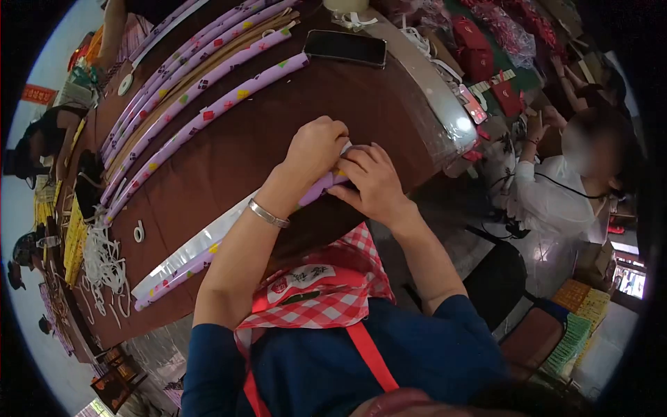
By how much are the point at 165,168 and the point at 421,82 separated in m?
0.58

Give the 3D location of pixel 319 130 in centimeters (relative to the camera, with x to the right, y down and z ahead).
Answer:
(-1.1, -11.5, 28.5)

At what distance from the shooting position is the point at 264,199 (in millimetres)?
272

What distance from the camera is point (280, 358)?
18.4cm

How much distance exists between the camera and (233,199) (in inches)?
14.66

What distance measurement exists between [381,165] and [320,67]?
241mm

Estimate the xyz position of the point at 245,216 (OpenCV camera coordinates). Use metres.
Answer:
(-0.106, 0.005, 0.265)

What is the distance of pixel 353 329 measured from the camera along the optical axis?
0.673ft

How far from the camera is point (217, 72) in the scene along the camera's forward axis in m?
0.34

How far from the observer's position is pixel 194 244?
36.8cm

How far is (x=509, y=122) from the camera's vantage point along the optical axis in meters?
0.59

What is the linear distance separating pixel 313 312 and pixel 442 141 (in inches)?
14.06

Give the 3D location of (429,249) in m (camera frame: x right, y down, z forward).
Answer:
(0.168, 0.061, 0.317)

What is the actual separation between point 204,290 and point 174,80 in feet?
1.57

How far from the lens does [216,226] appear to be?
0.37 m

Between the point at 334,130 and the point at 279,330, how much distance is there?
0.28 metres

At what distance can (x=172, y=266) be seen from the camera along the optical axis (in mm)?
367

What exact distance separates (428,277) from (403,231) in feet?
0.32
